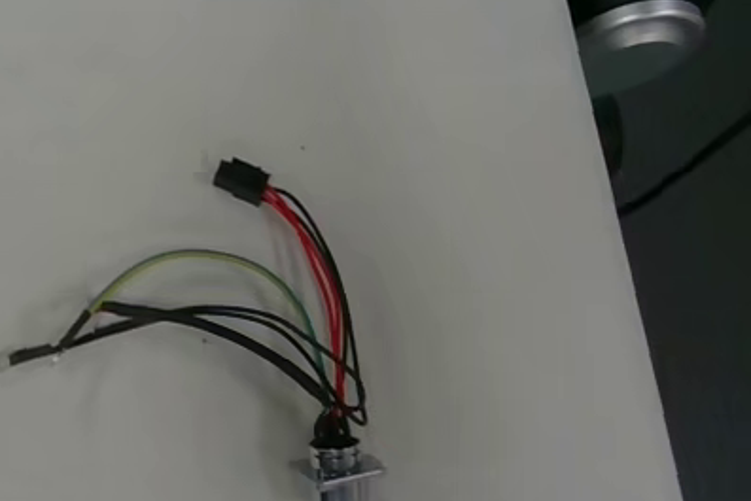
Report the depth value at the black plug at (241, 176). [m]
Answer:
0.348
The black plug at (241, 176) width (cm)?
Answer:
1.7
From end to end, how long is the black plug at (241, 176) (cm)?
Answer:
2.5
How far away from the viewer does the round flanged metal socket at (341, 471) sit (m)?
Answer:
0.300
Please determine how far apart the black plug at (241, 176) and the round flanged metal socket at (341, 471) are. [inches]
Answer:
5.6
